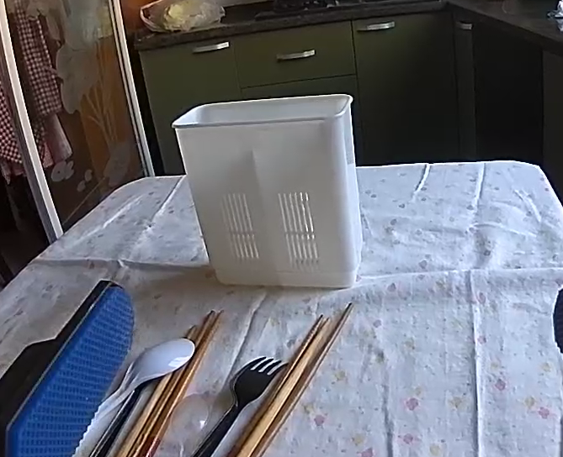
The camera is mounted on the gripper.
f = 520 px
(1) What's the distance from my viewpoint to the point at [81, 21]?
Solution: 156.2 centimeters
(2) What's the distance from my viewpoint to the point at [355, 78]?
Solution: 196.5 centimeters
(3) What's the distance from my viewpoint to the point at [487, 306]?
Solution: 39.0 centimeters
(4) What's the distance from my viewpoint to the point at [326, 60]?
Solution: 193.5 centimeters
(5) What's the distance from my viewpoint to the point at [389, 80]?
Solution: 195.7 centimeters
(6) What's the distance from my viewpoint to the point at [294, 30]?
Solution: 188.5 centimeters
